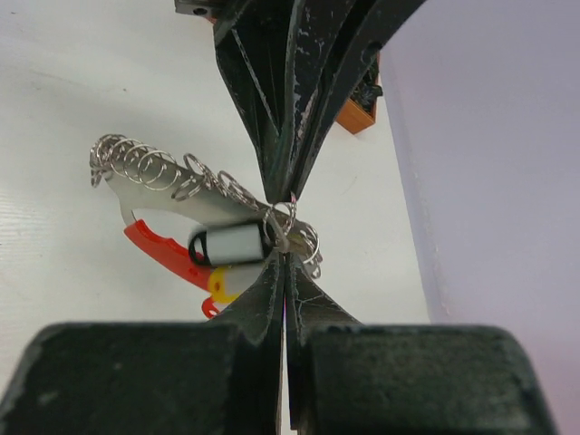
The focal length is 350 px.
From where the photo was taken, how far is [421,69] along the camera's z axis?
71.4cm

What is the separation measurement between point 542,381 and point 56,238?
66.6 centimetres

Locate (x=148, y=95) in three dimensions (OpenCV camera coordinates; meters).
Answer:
(-0.158, -0.137, 0.392)

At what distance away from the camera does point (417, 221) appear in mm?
689

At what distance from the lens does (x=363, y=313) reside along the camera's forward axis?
1.743 feet

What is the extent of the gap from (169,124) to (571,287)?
0.594m

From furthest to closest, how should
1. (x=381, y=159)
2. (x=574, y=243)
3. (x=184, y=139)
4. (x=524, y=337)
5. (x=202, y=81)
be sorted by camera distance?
1. (x=381, y=159)
2. (x=524, y=337)
3. (x=574, y=243)
4. (x=202, y=81)
5. (x=184, y=139)

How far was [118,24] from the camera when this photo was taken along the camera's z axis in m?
0.390

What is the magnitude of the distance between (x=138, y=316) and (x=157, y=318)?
1.8 centimetres

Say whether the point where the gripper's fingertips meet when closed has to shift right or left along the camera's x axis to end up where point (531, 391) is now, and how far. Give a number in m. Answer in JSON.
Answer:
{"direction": "right", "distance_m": 0.023}

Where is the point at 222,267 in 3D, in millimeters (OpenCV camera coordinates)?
(-36, 26, 190)

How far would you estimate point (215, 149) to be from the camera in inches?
17.00

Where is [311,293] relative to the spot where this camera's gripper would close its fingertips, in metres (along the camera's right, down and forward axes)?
(0.008, 0.004, -0.052)

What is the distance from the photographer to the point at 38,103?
319mm

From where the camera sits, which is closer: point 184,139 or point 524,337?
point 184,139

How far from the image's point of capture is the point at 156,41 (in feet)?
1.367

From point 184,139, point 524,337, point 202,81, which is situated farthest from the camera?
point 524,337

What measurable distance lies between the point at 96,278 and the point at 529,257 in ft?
1.968

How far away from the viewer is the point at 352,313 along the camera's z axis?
0.517 m

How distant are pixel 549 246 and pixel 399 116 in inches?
14.58

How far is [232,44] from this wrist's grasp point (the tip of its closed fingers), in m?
0.100

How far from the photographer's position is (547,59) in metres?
0.549

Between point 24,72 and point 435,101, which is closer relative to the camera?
point 24,72

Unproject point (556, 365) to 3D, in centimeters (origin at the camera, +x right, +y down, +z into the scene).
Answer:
(39.5, 21.8, 51.8)

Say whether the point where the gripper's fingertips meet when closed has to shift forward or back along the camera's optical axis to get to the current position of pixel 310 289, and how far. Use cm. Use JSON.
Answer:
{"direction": "back", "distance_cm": 4.9}

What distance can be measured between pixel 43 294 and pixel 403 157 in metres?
0.642
